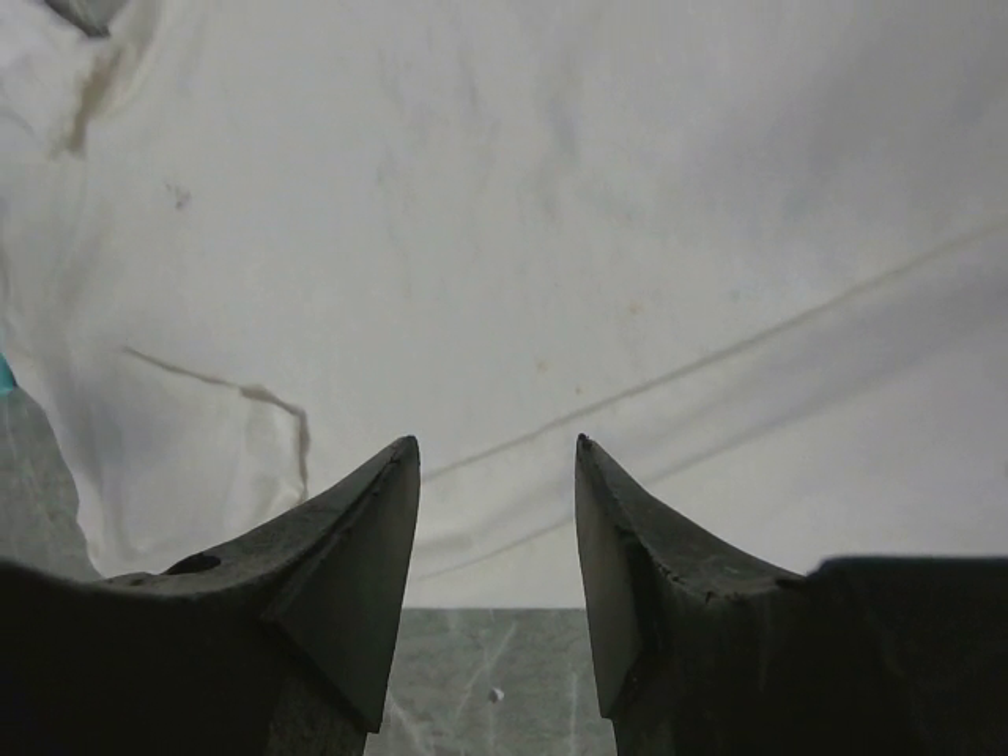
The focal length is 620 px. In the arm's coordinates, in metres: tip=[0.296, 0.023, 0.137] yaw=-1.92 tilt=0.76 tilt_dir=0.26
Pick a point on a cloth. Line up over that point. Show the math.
Cloth: at (492, 229)
Spot straight below the gripper: (651, 346)
Offset right in the image: about -0.075 m
Offset up in the image: about 0.045 m
Image right, in the arm's axes = (cos(yaw), sin(yaw)) = (cos(-1.92), sin(-1.92)) = (-0.342, -0.940)
Image up, in the arm's axes = (-sin(yaw), cos(yaw)) = (0.940, -0.342)
Move = offset right * image right + offset up * image up = -0.075 * (-0.342, -0.940) + 0.045 * (0.940, -0.342) = (0.068, 0.055) m
Goal = tip + move = (0.296, 0.023) + (0.068, 0.055) = (0.364, 0.078) m
Distance to move = sqrt(0.068^2 + 0.055^2) = 0.087 m
Lined up to begin with (within 0.02 m)? 0.087 >= 0.02, so no
